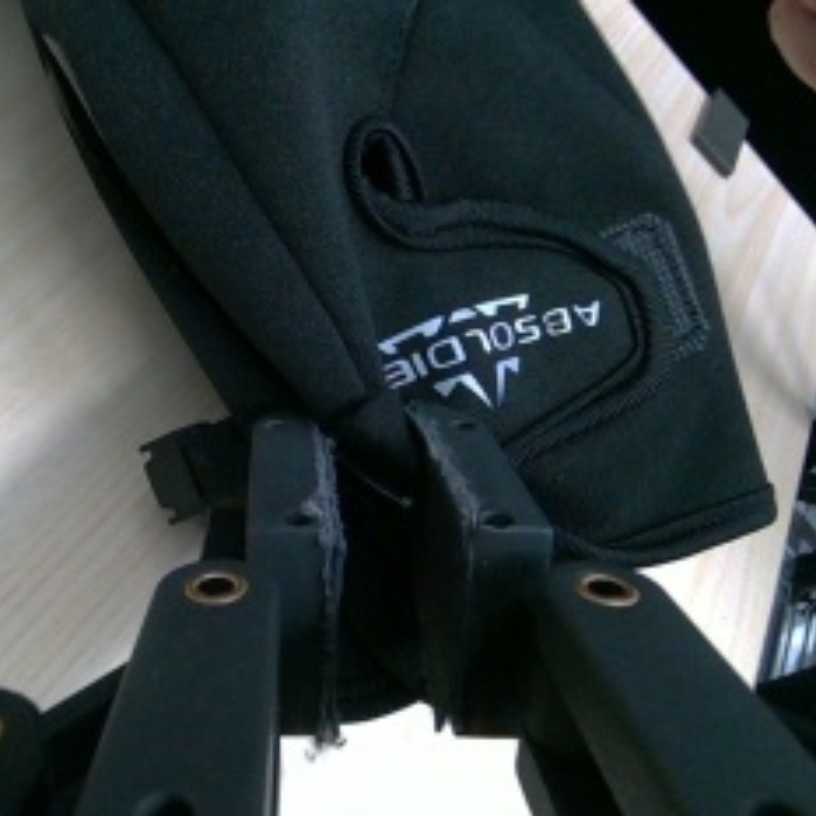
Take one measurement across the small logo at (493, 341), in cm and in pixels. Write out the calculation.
True size ≈ 1.6 cm
Endpoints: (485, 301), (504, 397)
Size in the image = √((504 - 485)² + (397 - 301)²) = 98 px
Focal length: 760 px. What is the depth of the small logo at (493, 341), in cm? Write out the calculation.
Depth = focal length × true size / size in the image = 760 × 1.6 / 98 = 12.4 cm
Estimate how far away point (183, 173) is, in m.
0.09
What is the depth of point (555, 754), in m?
0.07
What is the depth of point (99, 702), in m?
0.07
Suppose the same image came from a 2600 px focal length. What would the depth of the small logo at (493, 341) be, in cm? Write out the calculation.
Depth = focal length × true size / size in the image = 2600 × 1.6 / 98 = 42.4 cm
